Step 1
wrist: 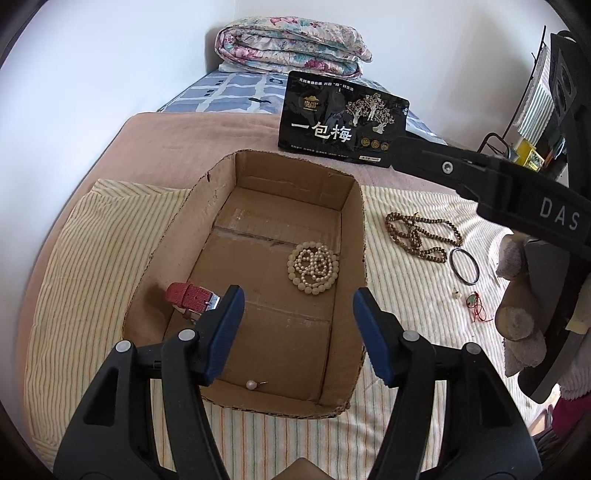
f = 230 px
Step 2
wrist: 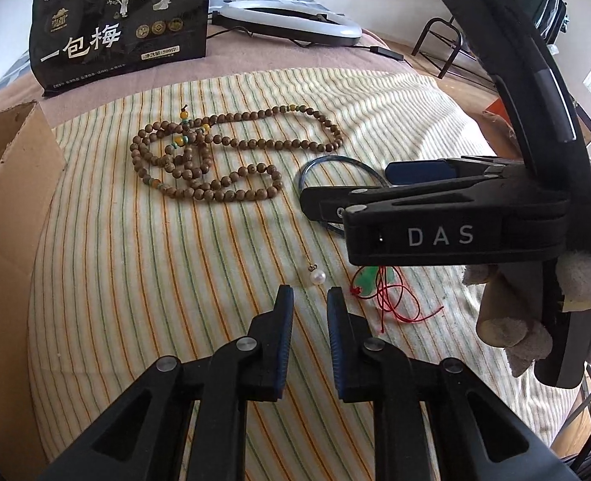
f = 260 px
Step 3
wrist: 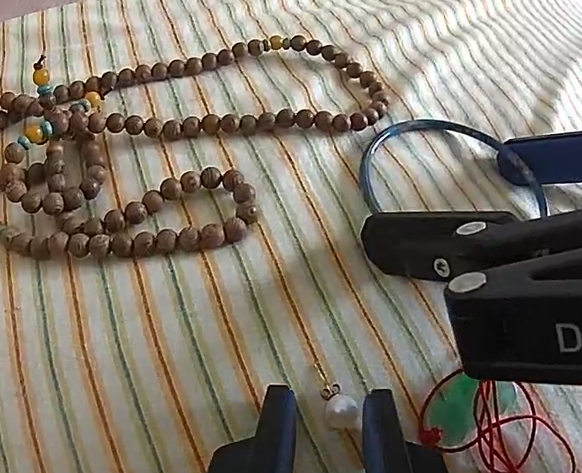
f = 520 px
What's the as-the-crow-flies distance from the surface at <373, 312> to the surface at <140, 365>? 2.5 inches.
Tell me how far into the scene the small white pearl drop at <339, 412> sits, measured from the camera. 4.8 inches.
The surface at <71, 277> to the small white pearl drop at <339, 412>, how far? 3.2 inches.
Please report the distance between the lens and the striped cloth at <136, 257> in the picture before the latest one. 5.0 inches.
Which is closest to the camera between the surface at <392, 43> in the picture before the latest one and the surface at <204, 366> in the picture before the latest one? The surface at <204, 366> in the picture before the latest one.
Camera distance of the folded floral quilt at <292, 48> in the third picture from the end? 31.3 inches.
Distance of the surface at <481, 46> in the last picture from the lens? 9.0 inches.
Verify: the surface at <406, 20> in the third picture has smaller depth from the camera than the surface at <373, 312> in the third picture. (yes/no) No.
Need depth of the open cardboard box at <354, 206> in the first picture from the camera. 10.1 inches.
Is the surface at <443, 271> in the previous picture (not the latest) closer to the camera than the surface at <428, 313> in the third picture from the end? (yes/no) Yes.
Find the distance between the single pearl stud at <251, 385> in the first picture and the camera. 6.2 inches.
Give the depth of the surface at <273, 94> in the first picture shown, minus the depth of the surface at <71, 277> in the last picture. 19.7 inches.
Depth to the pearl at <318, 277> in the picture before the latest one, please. 5.6 inches.
